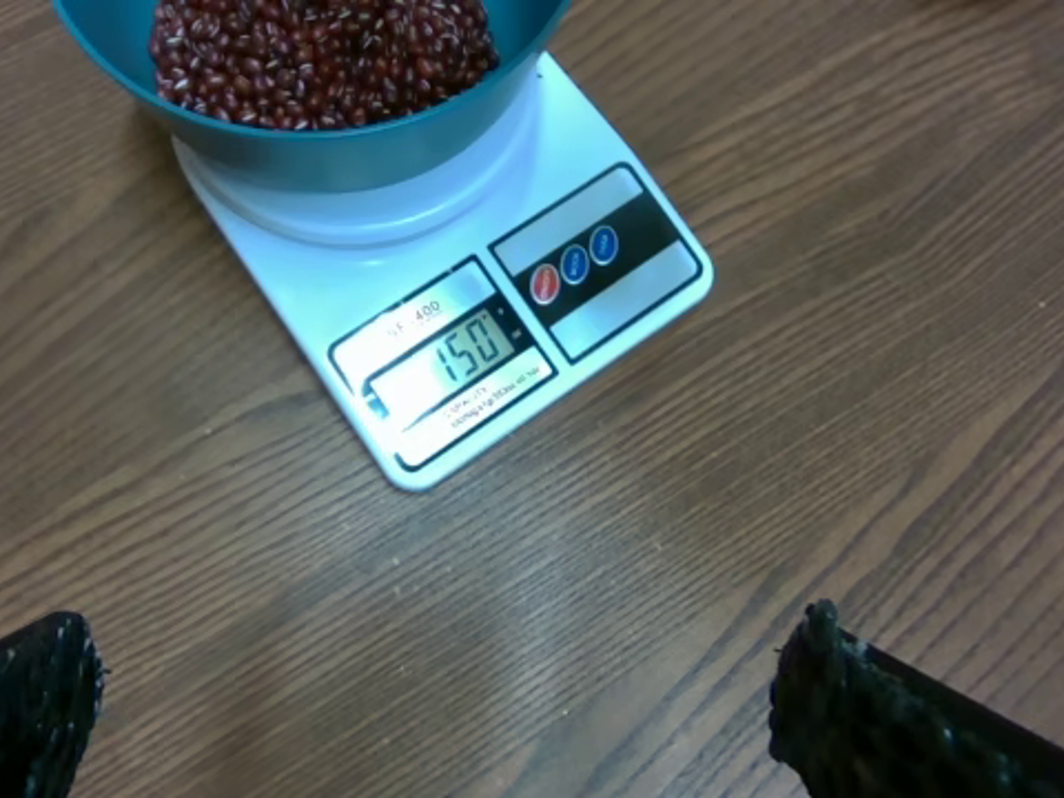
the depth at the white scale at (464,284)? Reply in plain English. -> In camera coordinates, the white scale at (464,284) has a depth of 271 millimetres.
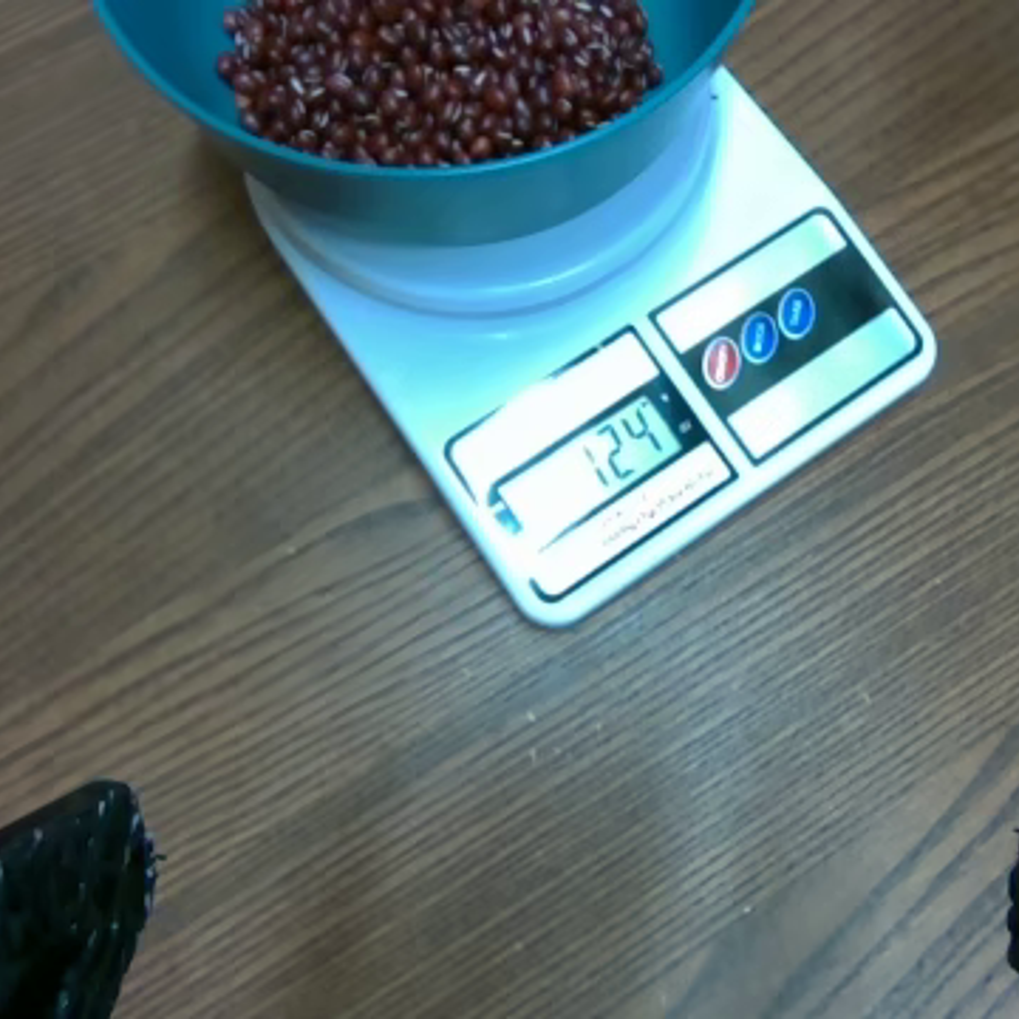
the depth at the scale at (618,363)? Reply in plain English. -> In camera coordinates, the scale at (618,363) has a depth of 271 millimetres.
